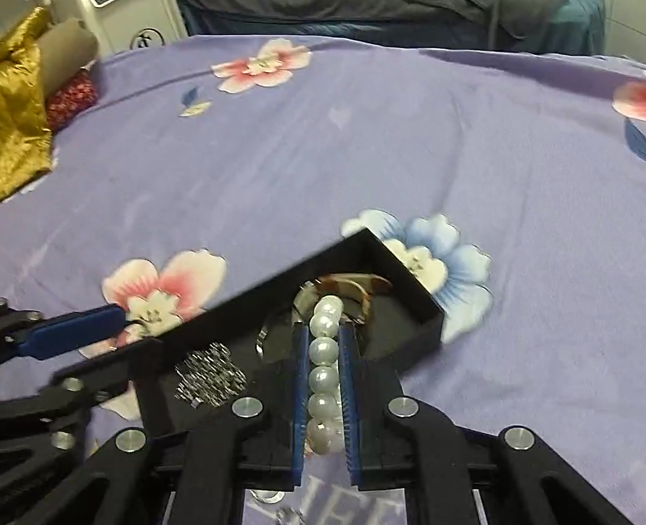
Input: Which one is more in the foreground, point <638, 332> or point <602, 131>?
Output: point <638, 332>
Input: Which one is more in the foreground, point <432, 470> or point <168, 414>?
Output: point <432, 470>
Input: Which one is more in the foreground, point <448, 359> or point <155, 250>?
Output: point <448, 359>
Input: Checking: how far is point <298, 227> from my camera right now (meters)?
Output: 0.341 meters
Input: Please determine how far apart point <638, 332> and point <298, 227> are. I need it in meters.
Output: 0.299 meters
